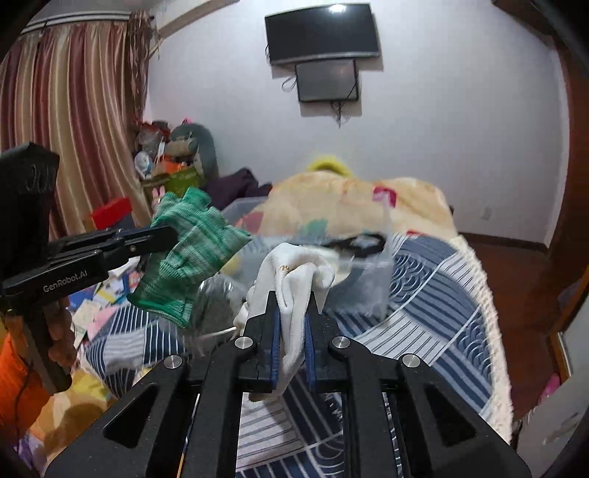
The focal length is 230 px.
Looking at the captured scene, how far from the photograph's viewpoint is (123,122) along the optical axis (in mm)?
1395

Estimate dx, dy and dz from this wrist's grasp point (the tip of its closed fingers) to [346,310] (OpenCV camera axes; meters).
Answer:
(0.060, 0.033, 0.097)

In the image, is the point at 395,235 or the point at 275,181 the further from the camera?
the point at 275,181

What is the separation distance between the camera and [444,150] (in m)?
1.176

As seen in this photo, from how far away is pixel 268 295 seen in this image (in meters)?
0.108

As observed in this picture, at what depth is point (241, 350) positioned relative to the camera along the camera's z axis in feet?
0.228

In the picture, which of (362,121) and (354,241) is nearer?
(354,241)

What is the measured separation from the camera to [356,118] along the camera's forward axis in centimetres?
129.6

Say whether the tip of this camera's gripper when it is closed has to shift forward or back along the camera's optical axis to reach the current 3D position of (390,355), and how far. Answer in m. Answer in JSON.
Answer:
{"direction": "forward", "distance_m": 0.044}

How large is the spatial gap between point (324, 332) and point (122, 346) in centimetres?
30.7

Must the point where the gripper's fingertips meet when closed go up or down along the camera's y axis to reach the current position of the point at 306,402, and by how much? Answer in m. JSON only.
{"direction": "down", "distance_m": 0.094}

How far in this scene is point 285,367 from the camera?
86mm

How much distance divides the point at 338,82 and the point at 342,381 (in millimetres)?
1537

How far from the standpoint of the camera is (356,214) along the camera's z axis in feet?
1.091

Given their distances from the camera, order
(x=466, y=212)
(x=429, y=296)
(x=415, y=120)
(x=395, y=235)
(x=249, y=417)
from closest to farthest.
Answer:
(x=249, y=417)
(x=429, y=296)
(x=395, y=235)
(x=415, y=120)
(x=466, y=212)

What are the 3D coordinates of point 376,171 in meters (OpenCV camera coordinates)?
(0.609, -0.508, 1.441)

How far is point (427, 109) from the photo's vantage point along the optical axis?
108.1 cm

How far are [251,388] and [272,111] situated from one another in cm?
170.6

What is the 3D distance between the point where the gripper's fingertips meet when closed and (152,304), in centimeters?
10.9

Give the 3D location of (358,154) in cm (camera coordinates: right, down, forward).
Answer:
(48.0, -61.7, 142.3)

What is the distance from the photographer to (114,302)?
0.620 m

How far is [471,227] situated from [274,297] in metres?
1.907

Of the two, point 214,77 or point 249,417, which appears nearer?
point 249,417

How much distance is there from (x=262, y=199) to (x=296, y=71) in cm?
132.3

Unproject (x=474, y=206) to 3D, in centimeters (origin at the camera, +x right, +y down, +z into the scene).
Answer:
(139.5, -28.0, 126.5)

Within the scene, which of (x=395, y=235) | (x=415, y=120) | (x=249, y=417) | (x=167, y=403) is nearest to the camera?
(x=167, y=403)

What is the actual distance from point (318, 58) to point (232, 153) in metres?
1.004
